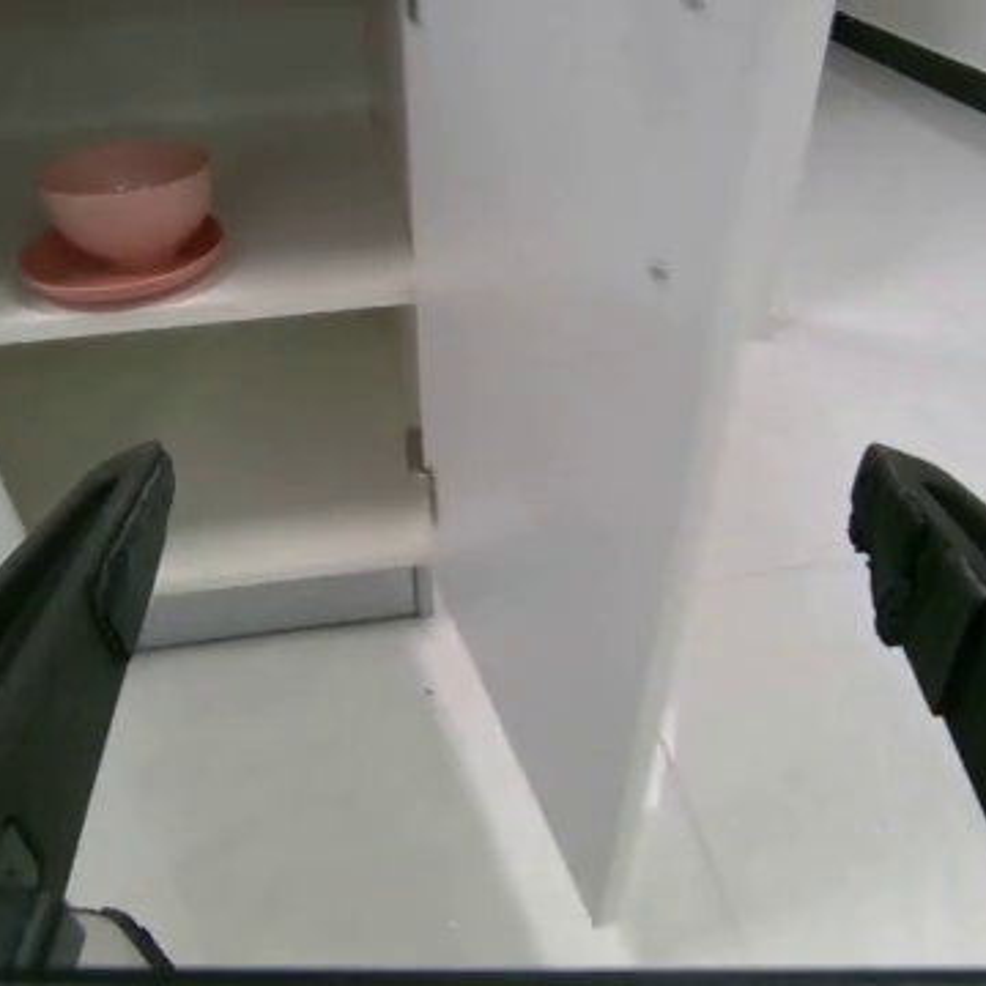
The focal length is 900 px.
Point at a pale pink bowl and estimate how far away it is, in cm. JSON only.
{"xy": [135, 223], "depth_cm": 69.5}
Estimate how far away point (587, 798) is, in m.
0.585
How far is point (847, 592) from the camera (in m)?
0.978
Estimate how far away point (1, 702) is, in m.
0.078
